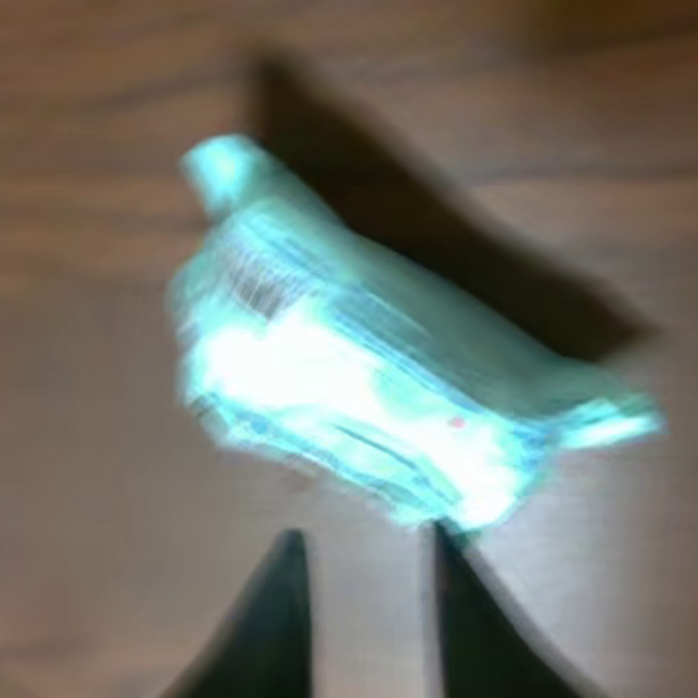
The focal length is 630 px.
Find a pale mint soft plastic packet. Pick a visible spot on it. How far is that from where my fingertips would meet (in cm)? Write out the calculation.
Where the fingertips would meet: pixel (351, 577), depth ≈ 9.5 cm
Pale mint soft plastic packet: pixel (361, 375), depth ≈ 14.3 cm
Ahead = object depth - fingertip depth = 14.3 - 9.5 = 4.8 cm
Right of the fingertips ≈ 0.2 cm
Down from the fingertips ≈ -2.8 cm
Total distance = √(ahead² + right² + down²) = √(4.8² + 0.2² + (-2.8)²) = 5.6 cm
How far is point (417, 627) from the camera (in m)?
0.065
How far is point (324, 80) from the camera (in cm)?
15.4
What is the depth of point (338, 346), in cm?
14.1
